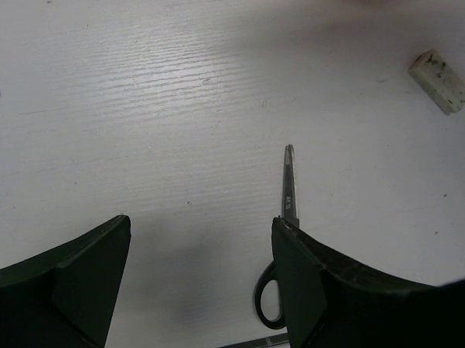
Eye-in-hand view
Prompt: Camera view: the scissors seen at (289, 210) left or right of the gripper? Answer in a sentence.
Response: The lateral correction needed for the scissors seen at (289, 210) is to the right.

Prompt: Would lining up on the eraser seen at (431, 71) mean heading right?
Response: Yes.

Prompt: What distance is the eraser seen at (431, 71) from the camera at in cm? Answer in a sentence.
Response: The depth at the eraser seen at (431, 71) is 24.4 cm.

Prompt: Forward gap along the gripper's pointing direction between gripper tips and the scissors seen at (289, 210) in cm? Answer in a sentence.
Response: The remaining forward travel before the fingers are even with the scissors seen at (289, 210) is 6.7 cm.

